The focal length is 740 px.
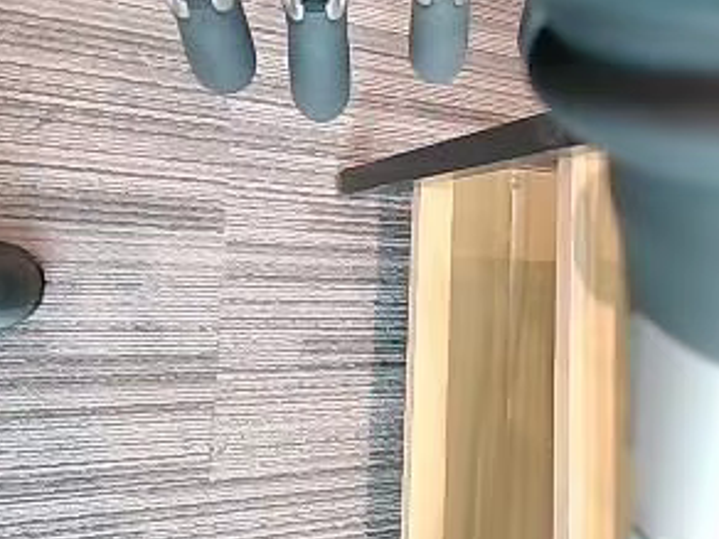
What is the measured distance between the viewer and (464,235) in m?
0.56

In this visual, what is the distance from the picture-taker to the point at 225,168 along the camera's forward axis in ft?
1.93

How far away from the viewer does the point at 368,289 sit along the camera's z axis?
652 mm

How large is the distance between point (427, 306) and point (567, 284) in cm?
16.2

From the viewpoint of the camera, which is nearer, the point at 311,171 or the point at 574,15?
the point at 574,15

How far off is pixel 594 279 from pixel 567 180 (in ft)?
0.19

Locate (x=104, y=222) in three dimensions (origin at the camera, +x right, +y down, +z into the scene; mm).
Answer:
(-190, -36, 551)

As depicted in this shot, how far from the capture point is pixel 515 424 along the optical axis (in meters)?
0.56

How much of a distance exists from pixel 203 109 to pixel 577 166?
1.008 feet

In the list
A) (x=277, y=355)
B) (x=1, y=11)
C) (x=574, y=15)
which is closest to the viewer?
(x=574, y=15)

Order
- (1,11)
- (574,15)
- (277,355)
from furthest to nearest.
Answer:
(277,355) > (1,11) > (574,15)

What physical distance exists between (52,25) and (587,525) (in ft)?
1.57

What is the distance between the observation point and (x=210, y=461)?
1.949ft

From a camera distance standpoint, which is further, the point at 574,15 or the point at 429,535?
the point at 429,535

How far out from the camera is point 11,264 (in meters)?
0.49

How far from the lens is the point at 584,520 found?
0.40 meters

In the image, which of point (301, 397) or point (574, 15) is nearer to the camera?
point (574, 15)

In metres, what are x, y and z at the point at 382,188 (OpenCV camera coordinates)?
(0.018, -0.065, 0.576)

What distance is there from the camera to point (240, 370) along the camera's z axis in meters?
0.60

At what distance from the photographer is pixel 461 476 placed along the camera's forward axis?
56.3 cm

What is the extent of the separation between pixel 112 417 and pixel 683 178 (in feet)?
1.82

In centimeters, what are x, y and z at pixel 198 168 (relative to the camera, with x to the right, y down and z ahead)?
(-12.7, -8.1, 58.0)

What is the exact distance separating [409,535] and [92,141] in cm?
37.6
